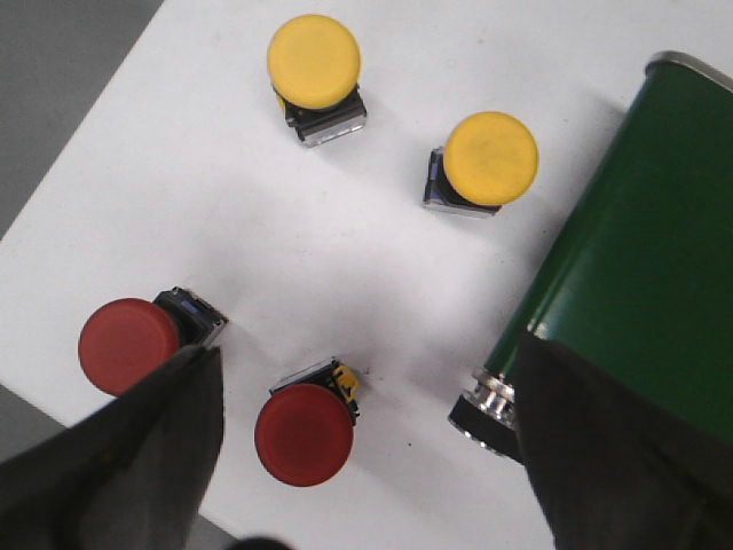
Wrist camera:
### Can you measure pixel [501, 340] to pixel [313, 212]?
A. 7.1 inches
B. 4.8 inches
B.

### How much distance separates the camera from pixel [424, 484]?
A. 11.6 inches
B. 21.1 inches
A.

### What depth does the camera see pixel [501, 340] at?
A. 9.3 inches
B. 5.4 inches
A.

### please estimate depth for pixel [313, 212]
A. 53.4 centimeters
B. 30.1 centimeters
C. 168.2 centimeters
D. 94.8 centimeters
B.

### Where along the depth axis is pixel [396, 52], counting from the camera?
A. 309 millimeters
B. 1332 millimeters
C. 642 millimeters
A.

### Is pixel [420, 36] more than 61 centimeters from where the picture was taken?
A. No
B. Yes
A.

